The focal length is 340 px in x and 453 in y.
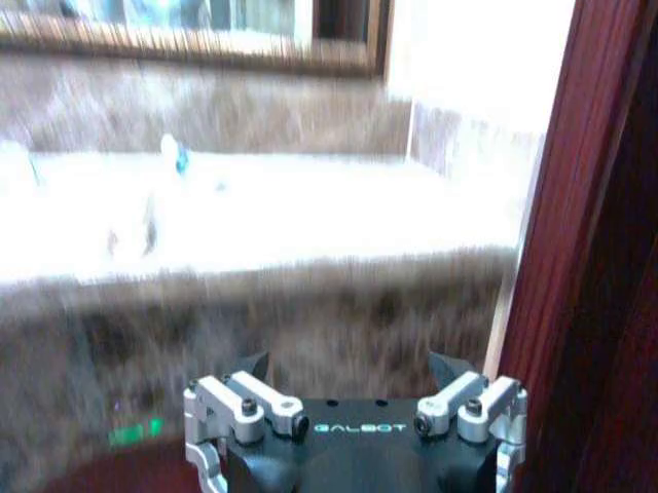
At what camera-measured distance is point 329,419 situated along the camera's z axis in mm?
129

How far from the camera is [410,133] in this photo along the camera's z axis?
790 millimetres
